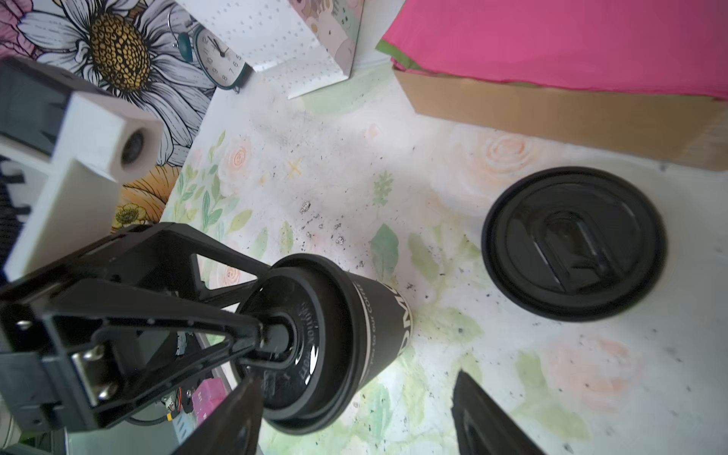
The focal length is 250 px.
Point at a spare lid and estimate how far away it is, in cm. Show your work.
Pixel: (572, 243)
Opposite edges: (574, 167), (574, 321)
Span in the image = 321 - 167 = 154 px
Physical span ≈ 8.7 cm
Depth = focal length × physical span / span in the image = 250 × 8.7 / 154 = 14.1 cm
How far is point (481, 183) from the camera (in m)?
0.214
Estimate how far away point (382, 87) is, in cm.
28.6
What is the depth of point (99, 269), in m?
0.123
